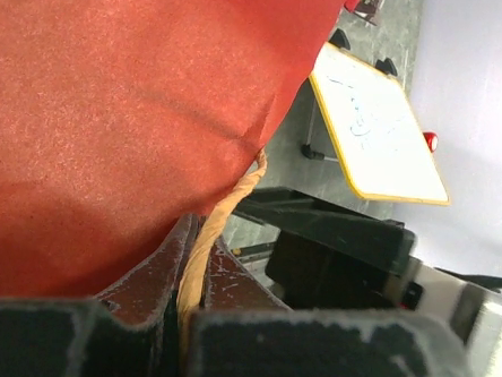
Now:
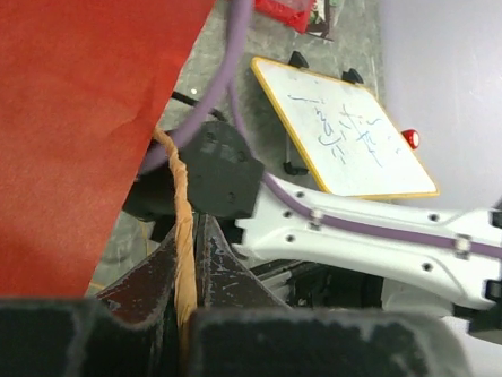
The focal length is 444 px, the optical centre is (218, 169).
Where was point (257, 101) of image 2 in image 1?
hidden
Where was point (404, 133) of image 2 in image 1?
[425, 134]
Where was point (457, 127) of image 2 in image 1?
[476, 138]
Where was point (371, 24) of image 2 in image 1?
[413, 14]
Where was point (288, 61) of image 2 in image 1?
[329, 38]
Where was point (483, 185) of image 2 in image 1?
[488, 201]
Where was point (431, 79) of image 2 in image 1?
[460, 84]
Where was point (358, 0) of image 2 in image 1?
out of view
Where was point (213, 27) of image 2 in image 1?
out of view
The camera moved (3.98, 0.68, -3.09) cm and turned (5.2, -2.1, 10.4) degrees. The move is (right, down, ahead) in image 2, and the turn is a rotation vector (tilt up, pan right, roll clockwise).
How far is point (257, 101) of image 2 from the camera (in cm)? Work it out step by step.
In image 1: hidden, so can't triangulate
Depth by eye ≈ 58.7 cm
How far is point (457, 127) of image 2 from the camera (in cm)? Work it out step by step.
In image 1: (476, 138)
Lens distortion: small
Without the rotation = (476, 138) rotated by (-5.2, 2.1, -10.4) degrees = (490, 130)
Shift in x = 490 - 457 = 33 px
Pixels from centre = 490 - 218 = 272 px
Depth = (focal length · move right - pixels from centre · move ahead) / shift = (444 · 3.98 - 272 · (-3.09)) / 33 = (1767.12 - (-840.48)) / 33 = 2607.6 / 33 = 79.0 cm
